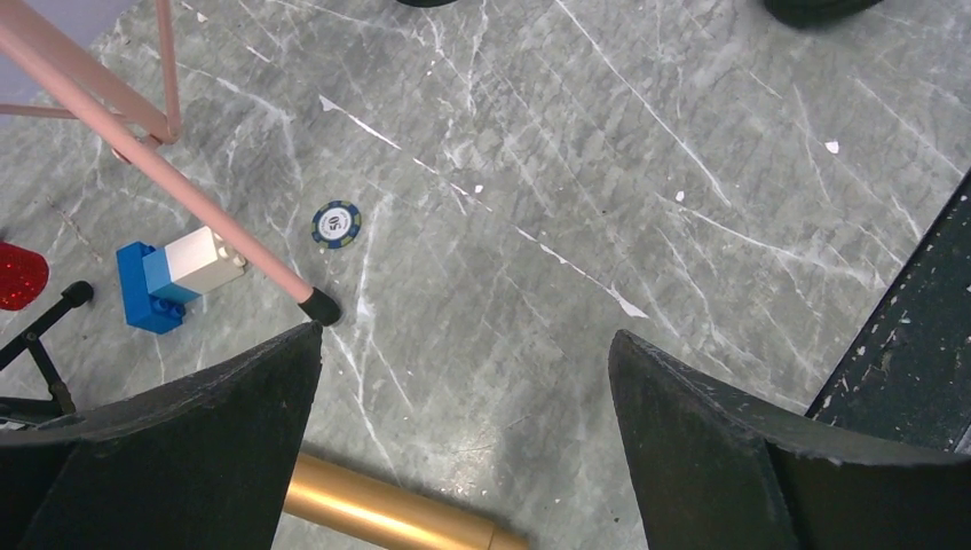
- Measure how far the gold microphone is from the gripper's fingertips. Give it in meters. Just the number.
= 0.183
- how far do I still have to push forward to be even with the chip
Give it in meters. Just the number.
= 0.189
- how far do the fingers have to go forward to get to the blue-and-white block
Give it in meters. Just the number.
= 0.143
